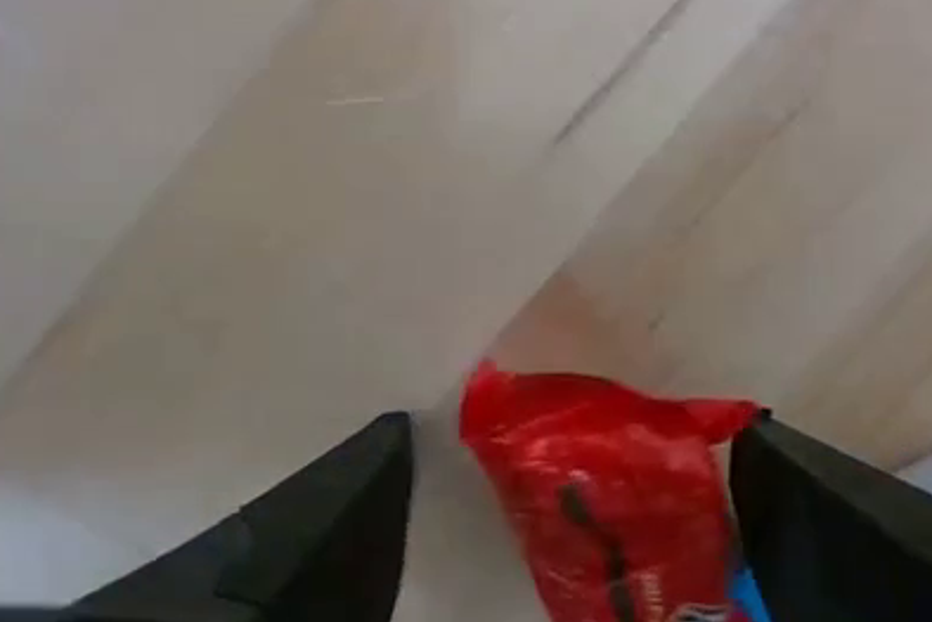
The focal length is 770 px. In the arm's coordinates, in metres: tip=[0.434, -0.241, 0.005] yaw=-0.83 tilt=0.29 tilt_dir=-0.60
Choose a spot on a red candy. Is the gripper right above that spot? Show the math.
Red candy: pixel (616, 530)
Going straight down, the gripper lands at: (574, 446)
Offset right in the image ~ -0.001 m
Offset up in the image ~ -0.003 m
Image right, in the arm's axes = (cos(yaw), sin(yaw)) = (cos(-0.83), sin(-0.83)) = (0.675, -0.738)
Image up, in the arm's axes = (-sin(yaw), cos(yaw)) = (0.738, 0.675)
Move = offset right * image right + offset up * image up = -0.001 * (0.675, -0.738) + (-0.003) * (0.738, 0.675) = (-0.003, -0.001) m
Target = tip + move = (0.434, -0.241) + (-0.003, -0.001) = (0.431, -0.242) m
Length of the move = sqrt((-0.003)**2 + (-0.001)**2) = 0.003 m
Lined up (within 0.02 m)? 0.003 < 0.02, so yes
